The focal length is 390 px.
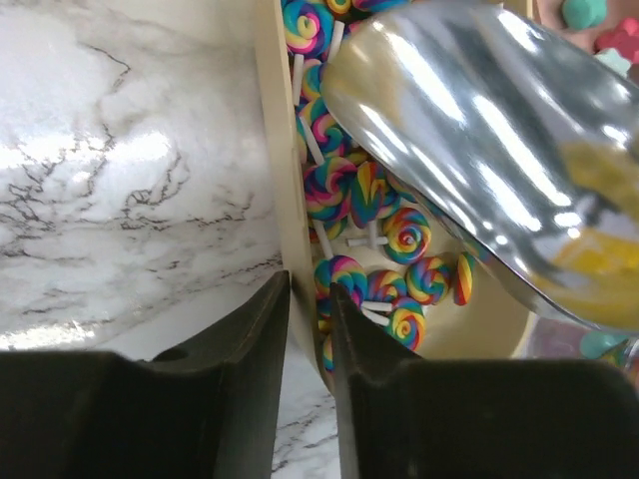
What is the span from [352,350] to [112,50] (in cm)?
13.7

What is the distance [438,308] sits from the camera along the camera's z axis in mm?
189

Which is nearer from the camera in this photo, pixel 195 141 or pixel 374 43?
pixel 374 43

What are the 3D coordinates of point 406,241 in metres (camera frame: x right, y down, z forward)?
(0.037, -0.001, 0.171)

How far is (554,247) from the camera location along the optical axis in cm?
10.2

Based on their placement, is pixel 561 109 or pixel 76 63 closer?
pixel 561 109

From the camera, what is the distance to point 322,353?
0.14 meters

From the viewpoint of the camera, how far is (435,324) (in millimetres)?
188

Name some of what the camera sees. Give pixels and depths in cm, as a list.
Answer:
- cream bowl (275,150): 14.6 cm

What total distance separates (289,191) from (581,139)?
0.290 ft

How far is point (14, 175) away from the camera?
13.5 centimetres

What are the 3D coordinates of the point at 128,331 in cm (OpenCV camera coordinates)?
(-7.7, 3.5, 15.5)

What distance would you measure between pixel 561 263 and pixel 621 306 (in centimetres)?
1.7

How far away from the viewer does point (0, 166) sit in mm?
134

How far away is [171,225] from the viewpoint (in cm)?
15.5

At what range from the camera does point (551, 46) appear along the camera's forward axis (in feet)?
0.33

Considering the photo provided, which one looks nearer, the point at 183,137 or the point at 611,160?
the point at 611,160

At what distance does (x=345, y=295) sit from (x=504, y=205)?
0.05 m
